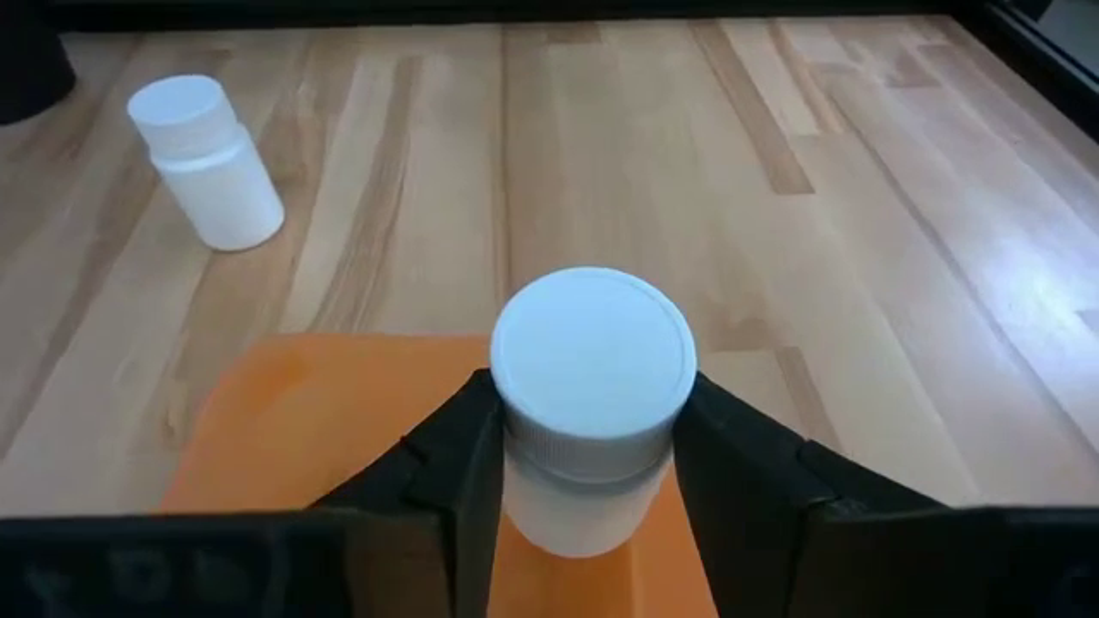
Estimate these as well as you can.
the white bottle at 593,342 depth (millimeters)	93
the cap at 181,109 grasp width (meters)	0.035
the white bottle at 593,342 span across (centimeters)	2.7
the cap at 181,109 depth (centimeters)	22.0
